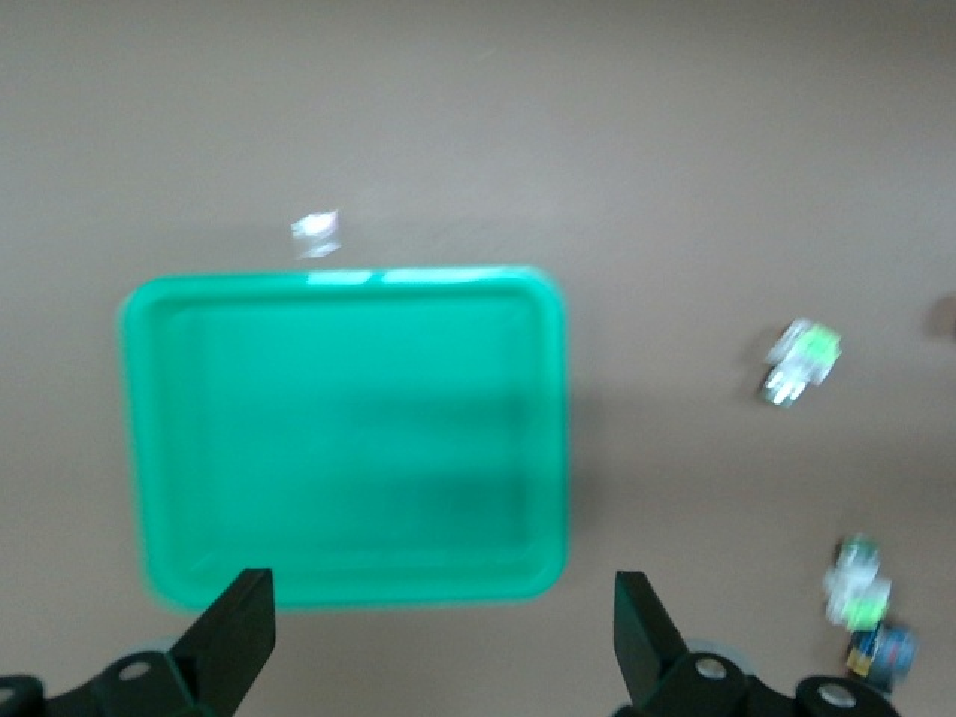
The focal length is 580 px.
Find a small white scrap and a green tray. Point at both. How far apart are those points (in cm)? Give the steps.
Small white scrap: at (317, 230), depth: about 45.1 cm
Green tray: at (350, 432), depth: about 47.7 cm
Gap in the image plane: about 16.2 cm
Depth gap = 47.7 - 45.1 = 2.6 cm
Straight-line distance = sqrt(gap in the image plane^2 + depth gap^2) = sqrt(16.2^2 + 2.6^2) = 16.4 cm
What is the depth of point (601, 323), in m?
0.469
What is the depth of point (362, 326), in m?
0.465
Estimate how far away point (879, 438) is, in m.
0.492
